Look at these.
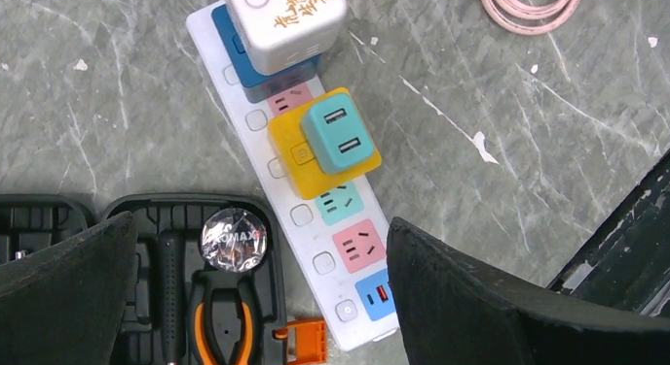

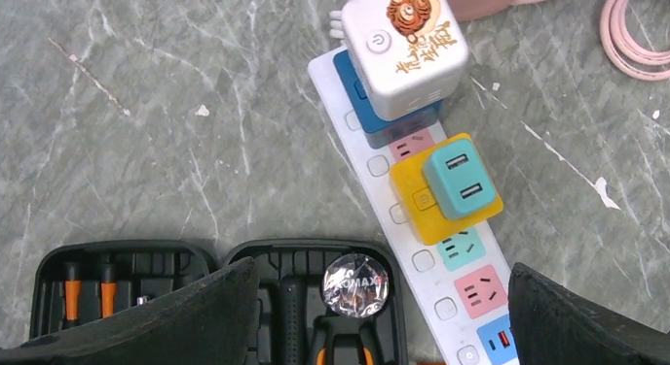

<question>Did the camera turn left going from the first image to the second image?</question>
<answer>Yes.</answer>
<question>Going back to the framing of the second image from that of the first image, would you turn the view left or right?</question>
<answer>Left.</answer>
